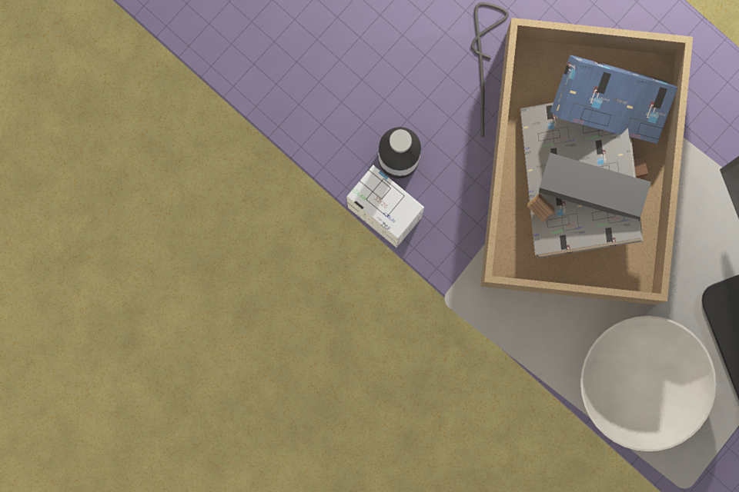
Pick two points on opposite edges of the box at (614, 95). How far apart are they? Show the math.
Actual size: about 9.1 cm
Opposite edges: (605, 130), (622, 69)
Apparent size = sqrt((622 - 605)^2 + (130 - 69)^2) = 63 px
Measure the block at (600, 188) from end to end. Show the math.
Actual size: about 14.7 cm
Opposite edges: (544, 172), (644, 201)
Apparent size = sqrt((644 - 544)^2 + (201 - 172)^2) = 104 px
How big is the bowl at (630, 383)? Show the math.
Actual size: about 19.4 cm
Opposite edges: (580, 383), (715, 383)
Apparent size = 715 - 580 = 135 px
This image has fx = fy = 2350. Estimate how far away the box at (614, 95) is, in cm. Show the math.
Distance = focal length * actual size / apparent size = 2350 * 9.1 / 63 = 339.4 cm
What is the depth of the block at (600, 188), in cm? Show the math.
Distance = focal length * actual size / apparent size = 2350 * 14.7 / 104 = 332.2 cm
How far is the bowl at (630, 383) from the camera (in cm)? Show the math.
Distance = focal length * actual size / apparent size = 2350 * 19.4 / 135 = 337.7 cm
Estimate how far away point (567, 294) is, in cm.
340.5
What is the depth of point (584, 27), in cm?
335.2
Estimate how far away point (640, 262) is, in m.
3.445
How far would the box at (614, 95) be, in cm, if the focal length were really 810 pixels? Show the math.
Distance = focal length * actual size / apparent size = 810 * 9.1 / 63 = 117.0 cm
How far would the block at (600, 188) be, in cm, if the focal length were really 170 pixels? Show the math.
Distance = focal length * actual size / apparent size = 170 * 14.7 / 104 = 24.0 cm
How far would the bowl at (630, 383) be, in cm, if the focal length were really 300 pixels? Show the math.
Distance = focal length * actual size / apparent size = 300 * 19.4 / 135 = 43.1 cm
